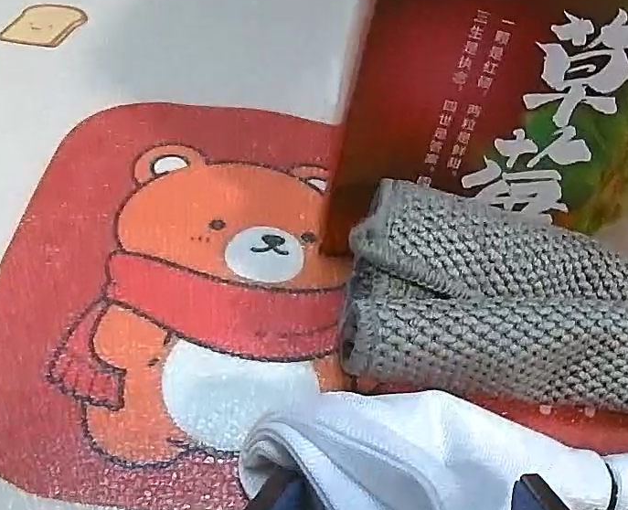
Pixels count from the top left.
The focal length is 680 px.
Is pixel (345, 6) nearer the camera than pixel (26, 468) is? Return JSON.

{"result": false}

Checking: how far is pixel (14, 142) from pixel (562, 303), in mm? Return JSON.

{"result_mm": 205}

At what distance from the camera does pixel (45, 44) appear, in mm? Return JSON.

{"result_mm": 299}

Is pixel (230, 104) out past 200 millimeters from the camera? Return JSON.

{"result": true}

